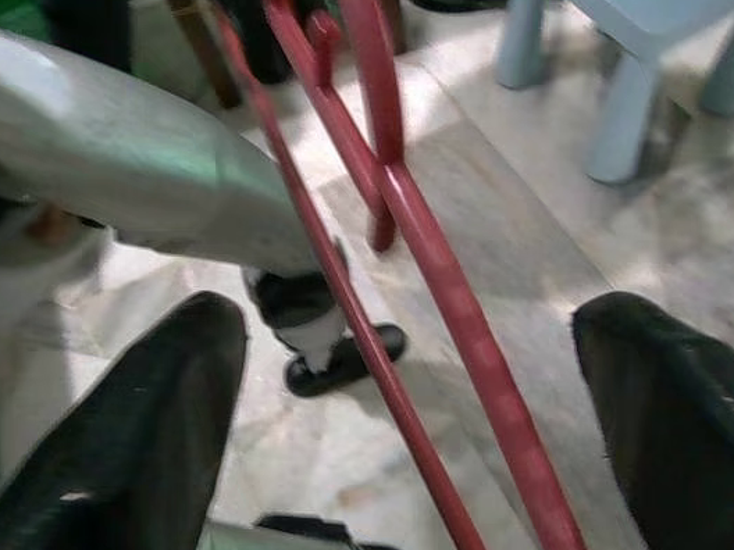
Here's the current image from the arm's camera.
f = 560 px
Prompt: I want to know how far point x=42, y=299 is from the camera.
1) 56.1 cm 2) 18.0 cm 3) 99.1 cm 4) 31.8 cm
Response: 3)

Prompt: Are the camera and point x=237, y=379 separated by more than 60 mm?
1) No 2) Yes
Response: 2)

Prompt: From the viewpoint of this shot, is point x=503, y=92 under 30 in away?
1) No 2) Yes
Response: 1)

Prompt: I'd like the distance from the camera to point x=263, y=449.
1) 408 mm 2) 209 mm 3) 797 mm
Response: 3)

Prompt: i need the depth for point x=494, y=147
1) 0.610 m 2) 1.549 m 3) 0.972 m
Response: 3)

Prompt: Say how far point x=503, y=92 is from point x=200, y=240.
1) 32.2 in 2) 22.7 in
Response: 1)

